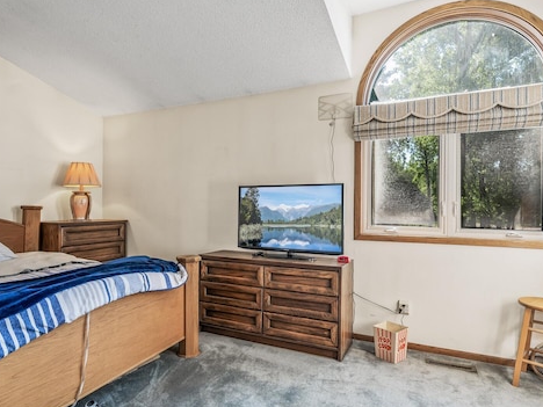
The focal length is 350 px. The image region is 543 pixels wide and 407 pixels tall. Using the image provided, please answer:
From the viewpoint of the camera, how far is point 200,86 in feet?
11.1

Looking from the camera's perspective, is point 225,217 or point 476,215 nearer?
point 476,215

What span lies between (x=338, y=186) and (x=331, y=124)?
24.5 inches

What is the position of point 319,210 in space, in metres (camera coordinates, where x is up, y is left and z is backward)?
(-0.06, -0.39, -2.84)

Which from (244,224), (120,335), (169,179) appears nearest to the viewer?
(120,335)

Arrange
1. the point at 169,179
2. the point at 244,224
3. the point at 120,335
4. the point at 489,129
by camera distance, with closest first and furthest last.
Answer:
the point at 120,335, the point at 489,129, the point at 244,224, the point at 169,179

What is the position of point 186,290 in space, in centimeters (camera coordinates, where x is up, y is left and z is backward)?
(-64, 63, -252)

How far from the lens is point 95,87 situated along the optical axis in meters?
3.61

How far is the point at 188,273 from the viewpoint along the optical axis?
8.27 ft

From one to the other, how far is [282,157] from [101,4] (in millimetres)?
1845

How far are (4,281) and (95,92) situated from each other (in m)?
2.44

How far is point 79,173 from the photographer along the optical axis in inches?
143

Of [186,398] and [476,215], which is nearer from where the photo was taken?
[186,398]

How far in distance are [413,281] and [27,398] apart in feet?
8.48

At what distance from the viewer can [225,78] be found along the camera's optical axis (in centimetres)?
321

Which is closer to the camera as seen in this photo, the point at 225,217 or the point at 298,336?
the point at 298,336

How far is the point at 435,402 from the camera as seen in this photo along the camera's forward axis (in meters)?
2.04

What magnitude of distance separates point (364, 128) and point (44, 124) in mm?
3297

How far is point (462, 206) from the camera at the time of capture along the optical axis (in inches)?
109

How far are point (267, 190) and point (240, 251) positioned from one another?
0.72 m

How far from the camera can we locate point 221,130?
356 cm

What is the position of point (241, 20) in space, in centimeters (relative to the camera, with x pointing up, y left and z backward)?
(133, 22, -250)

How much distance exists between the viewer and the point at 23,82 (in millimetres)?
3448
